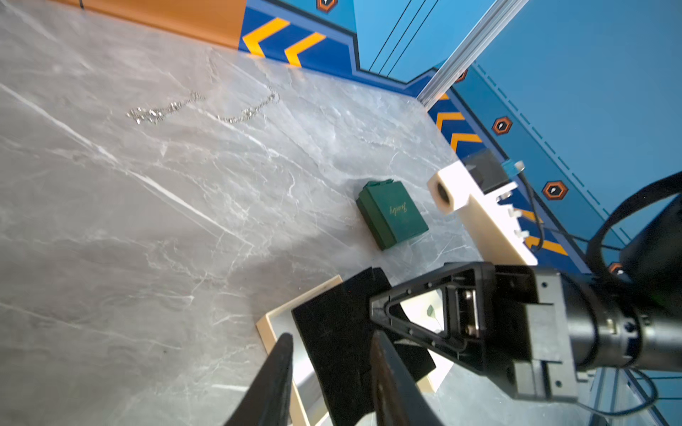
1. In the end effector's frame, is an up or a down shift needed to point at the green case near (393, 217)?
down
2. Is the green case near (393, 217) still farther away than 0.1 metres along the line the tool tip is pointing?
yep
